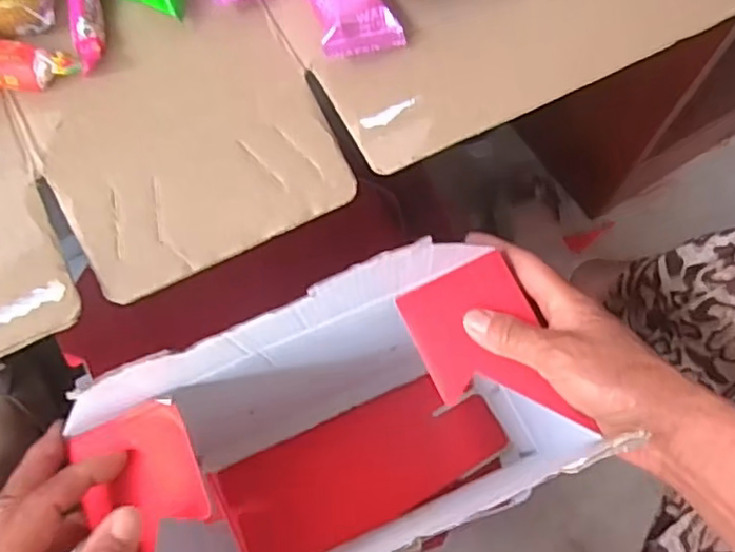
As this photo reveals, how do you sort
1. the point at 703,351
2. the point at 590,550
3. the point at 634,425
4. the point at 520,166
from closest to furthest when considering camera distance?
the point at 634,425 → the point at 703,351 → the point at 590,550 → the point at 520,166

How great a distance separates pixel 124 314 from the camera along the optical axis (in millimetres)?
654

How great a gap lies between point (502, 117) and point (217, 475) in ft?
1.361

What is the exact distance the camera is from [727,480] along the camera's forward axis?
11.91 inches

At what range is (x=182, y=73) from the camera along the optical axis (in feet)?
1.178

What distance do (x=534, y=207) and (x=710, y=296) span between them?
0.360 meters

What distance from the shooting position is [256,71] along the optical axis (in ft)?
1.185

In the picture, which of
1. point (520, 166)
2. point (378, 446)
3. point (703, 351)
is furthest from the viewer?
point (520, 166)

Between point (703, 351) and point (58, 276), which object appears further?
point (703, 351)

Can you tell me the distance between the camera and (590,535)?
728 millimetres

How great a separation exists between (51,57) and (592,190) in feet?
2.206

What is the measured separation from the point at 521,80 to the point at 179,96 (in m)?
0.184

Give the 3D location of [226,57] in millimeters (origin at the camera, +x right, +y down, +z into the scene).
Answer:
(-75, -117, 363)

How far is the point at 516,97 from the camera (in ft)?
1.196

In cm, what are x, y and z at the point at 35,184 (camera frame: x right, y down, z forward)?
(-15.8, -4.4, 33.2)

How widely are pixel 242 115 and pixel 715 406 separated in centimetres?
27.1

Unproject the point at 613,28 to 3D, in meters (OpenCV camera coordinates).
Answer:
(0.143, -0.143, 0.382)

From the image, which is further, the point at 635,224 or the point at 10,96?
the point at 635,224

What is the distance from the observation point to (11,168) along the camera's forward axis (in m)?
0.333

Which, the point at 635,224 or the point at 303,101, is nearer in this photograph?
the point at 303,101

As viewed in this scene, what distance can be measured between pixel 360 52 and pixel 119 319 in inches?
16.17

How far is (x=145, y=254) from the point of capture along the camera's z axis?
0.339 meters

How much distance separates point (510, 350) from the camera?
36.1 cm
